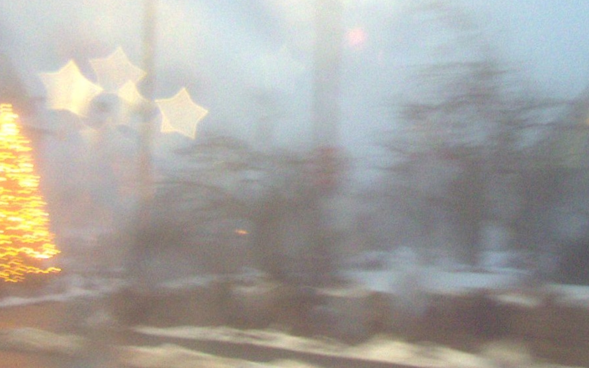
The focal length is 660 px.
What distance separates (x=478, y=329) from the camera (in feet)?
25.1

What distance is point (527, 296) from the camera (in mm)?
7618

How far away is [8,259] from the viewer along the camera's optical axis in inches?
768

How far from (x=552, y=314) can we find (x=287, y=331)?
4.33m

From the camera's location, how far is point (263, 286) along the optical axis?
1094 centimetres

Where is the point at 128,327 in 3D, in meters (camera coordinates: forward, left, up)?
(12.12, 2.89, -2.50)

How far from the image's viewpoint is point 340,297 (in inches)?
364

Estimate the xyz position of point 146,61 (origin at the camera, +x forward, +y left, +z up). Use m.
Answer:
(2.12, 0.44, 0.36)

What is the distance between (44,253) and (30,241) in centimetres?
55

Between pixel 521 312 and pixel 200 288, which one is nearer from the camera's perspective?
pixel 521 312

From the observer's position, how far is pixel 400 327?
8.43 meters

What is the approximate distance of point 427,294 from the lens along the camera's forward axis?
8211 millimetres

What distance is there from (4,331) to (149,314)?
240 centimetres

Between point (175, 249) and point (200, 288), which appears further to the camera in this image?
point (175, 249)

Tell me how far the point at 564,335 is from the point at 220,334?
5701mm

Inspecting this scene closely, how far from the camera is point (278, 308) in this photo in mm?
10435

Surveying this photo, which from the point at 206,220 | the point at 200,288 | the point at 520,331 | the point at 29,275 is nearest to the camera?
the point at 520,331

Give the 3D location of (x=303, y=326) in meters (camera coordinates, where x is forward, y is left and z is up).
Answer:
(9.71, -0.14, -2.05)

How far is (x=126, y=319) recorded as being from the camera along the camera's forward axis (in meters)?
12.6

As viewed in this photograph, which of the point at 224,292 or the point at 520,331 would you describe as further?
the point at 224,292

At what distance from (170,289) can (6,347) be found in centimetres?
287

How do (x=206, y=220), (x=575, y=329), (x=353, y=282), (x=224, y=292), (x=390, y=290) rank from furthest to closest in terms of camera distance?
(x=206, y=220) > (x=224, y=292) > (x=353, y=282) > (x=390, y=290) > (x=575, y=329)

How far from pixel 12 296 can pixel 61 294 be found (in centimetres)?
118
